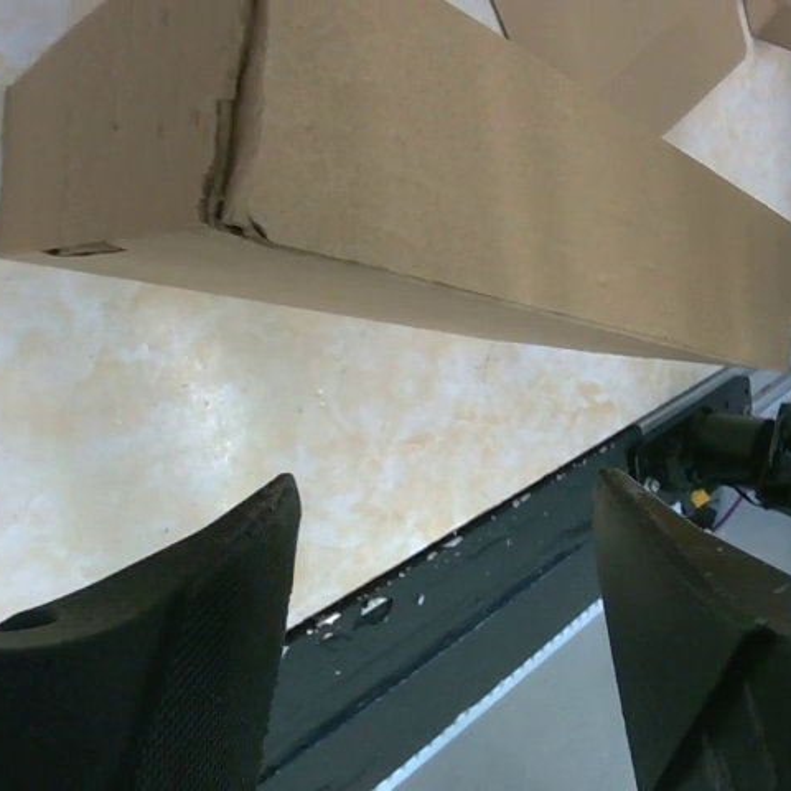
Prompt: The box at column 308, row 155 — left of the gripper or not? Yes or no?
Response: Yes.

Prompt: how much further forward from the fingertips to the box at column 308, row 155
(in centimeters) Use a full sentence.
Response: Counting only the direction the gripper points, the box at column 308, row 155 is ahead of the jaw tips by 3.8 cm.

